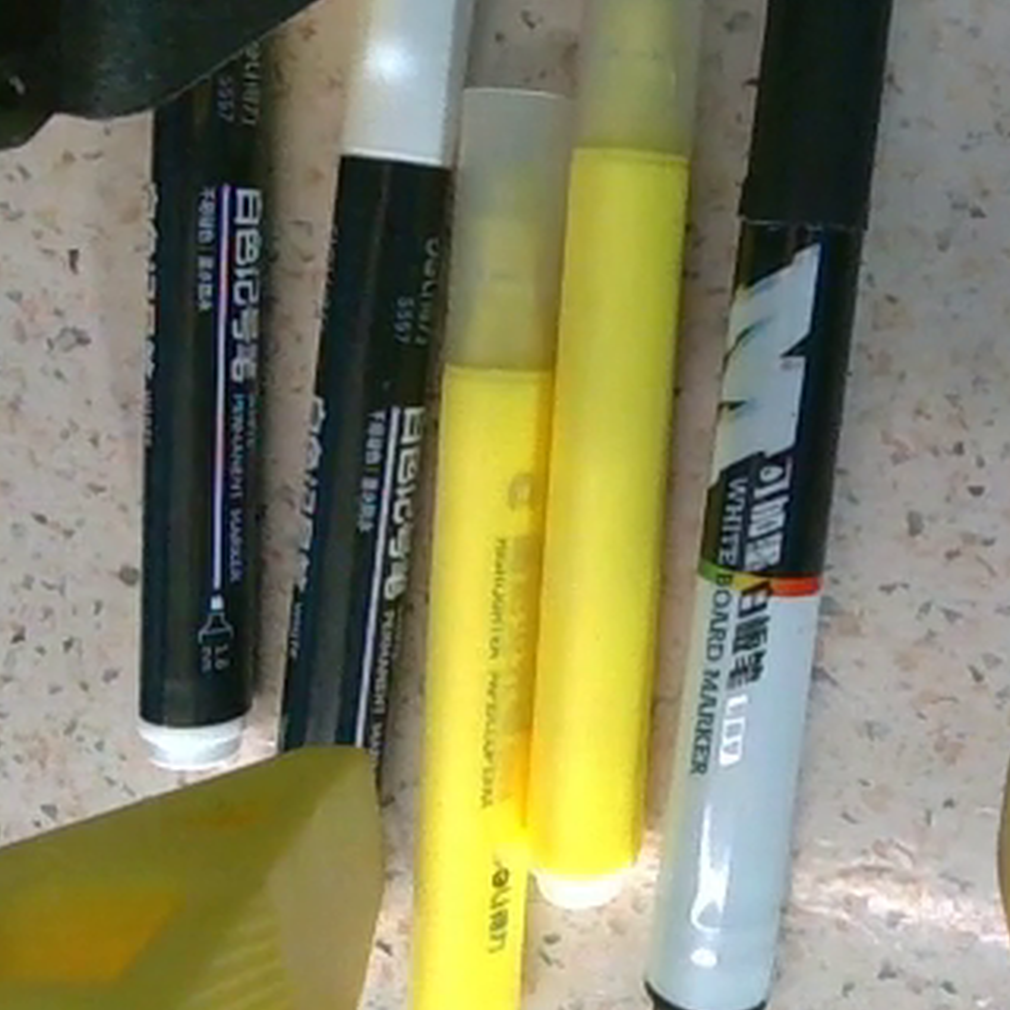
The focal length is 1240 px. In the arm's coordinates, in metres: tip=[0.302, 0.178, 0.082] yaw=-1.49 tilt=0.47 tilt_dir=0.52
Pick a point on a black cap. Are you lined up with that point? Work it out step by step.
Black cap: pixel (825, 23)
Going straight down, the gripper lands at: (789, 621)
Offset right in the image ≈ 0.006 m
Offset up in the image ≈ 0.071 m
Image right, in the arm's axes = (cos(yaw), sin(yaw)) = (cos(-1.49), sin(-1.49)) = (0.081, -0.997)
Image up, in the arm's axes = (-sin(yaw), cos(yaw)) = (0.997, 0.081)
Move = offset right × image right + offset up × image up = 0.006 × (0.081, -0.997) + 0.071 × (0.997, 0.081) = (0.071, 0.000) m
New position = tip + move = (0.302, 0.178) + (0.071, 0.000) = (0.373, 0.178) m
Length of the move = √(0.071² + 0.000²) = 0.071 m
Lined up (within 0.02 m)? 0.071 ≥ 0.02, so no
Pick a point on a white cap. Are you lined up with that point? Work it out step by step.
White cap: pixel (415, 7)
Going straight down, the gripper lands at: (789, 621)
Offset right in the image ≈ -0.046 m
Offset up in the image ≈ 0.076 m
Image right, in the arm's axes = (cos(yaw), sin(yaw)) = (cos(-1.49), sin(-1.49)) = (0.081, -0.997)
Image up, in the arm's axes = (-sin(yaw), cos(yaw)) = (0.997, 0.081)
Move = offset right × image right + offset up × image up = -0.046 × (0.081, -0.997) + 0.076 × (0.997, 0.081) = (0.072, 0.052) m
New position = tip + move = (0.302, 0.178) + (0.072, 0.052) = (0.374, 0.230) m
Length of the move = √(0.072² + 0.052²) = 0.089 m
Lined up (within 0.02 m)? 0.089 ≥ 0.02, so no
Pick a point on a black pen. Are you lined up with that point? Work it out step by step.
Black pen: pixel (200, 481)
Going straight down, the gripper lands at: (789, 621)
Offset right in the image ≈ -0.080 m
Offset up in the image ≈ 0.016 m
Image right, in the arm's axes = (cos(yaw), sin(yaw)) = (cos(-1.49), sin(-1.49)) = (0.081, -0.997)
Image up, in the arm's axes = (-sin(yaw), cos(yaw)) = (0.997, 0.081)
Move = offset right × image right + offset up × image up = -0.080 × (0.081, -0.997) + 0.016 × (0.997, 0.081) = (0.009, 0.081) m
New position = tip + move = (0.302, 0.178) + (0.009, 0.081) = (0.311, 0.259) m
Length of the move = √(0.009² + 0.081²) = 0.081 m
Lined up (within 0.02 m)? 0.081 ≥ 0.02, so no
